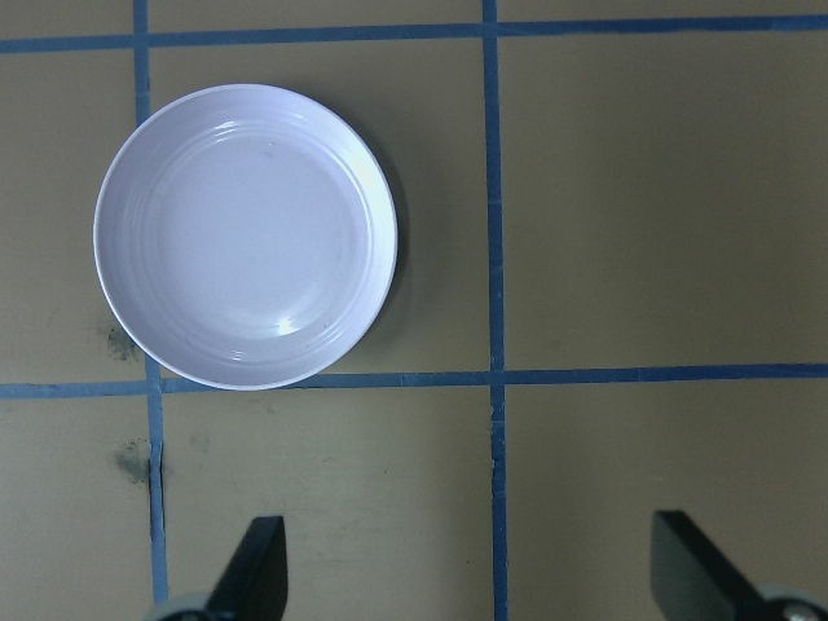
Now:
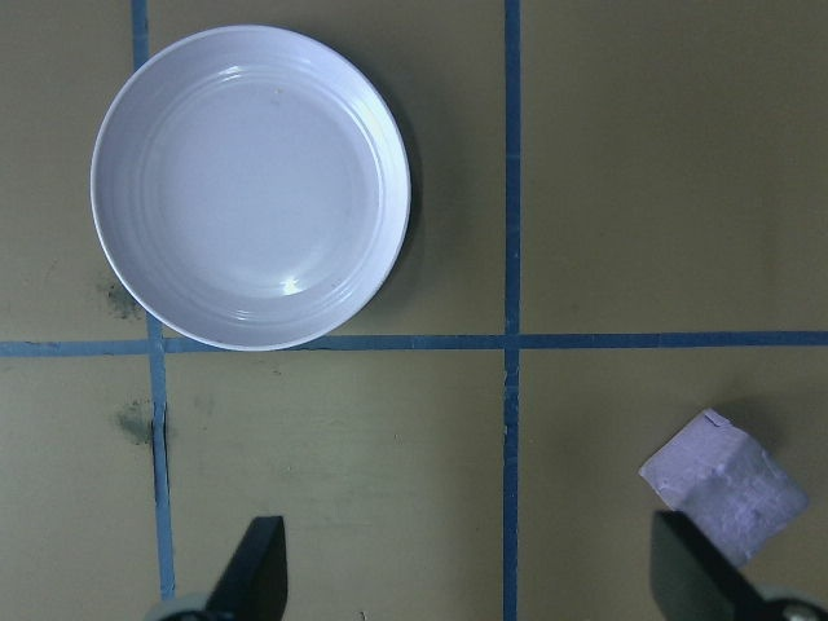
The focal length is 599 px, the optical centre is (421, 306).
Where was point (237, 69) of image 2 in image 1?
[233, 123]
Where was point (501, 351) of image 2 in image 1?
[487, 387]
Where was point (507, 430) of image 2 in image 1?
[495, 464]
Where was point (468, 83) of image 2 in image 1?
[451, 134]
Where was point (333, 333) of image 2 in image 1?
[324, 371]
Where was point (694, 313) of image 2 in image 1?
[671, 348]
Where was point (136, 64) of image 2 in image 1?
[138, 119]
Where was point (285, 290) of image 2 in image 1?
[278, 331]
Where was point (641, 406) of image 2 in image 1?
[623, 439]
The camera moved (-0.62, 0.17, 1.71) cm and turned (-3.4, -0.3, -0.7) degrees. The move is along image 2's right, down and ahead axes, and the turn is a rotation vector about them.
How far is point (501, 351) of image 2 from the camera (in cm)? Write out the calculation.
Same point in image 1: (487, 387)
Lens distortion: small
Without the rotation = (487, 387) rotated by (3.4, 0.3, 0.7) degrees = (489, 352)
Parallax in x = 489 - 501 = -12 px
Pixels from centre = 489 - 421 = 68 px
Depth = (focal length × move right - pixels from centre × move ahead) / parallax = (599 × (-0.62) - 68 × 1.71) / (-12) = (-371.38 - 116.28) / (-12) = -487.66 / (-12) = 40.6 cm
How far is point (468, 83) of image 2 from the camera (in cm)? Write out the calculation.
Same point in image 1: (451, 134)
Lens distortion: small
Without the rotation = (451, 134) rotated by (3.4, 0.3, 0.7) degrees = (457, 95)
Parallax in y = 95 - 83 = 12 px
Pixels from centre = 95 - 306 = -211 px
Depth = (focal length × move down - pixels from centre × move ahead) / parallax = (599 × 0.17 - (-211) × 1.71) / 12 = (101.83 - (-360.81)) / 12 = 462.64 / 12 = 38.6 cm
